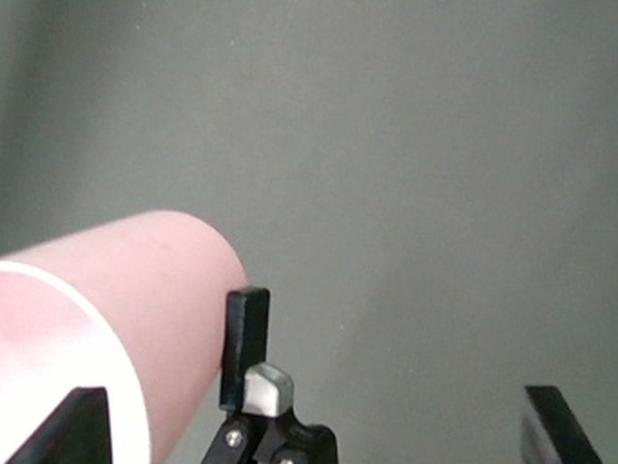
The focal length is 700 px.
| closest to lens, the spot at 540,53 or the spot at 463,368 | the spot at 540,53 |
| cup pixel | 84,361 |
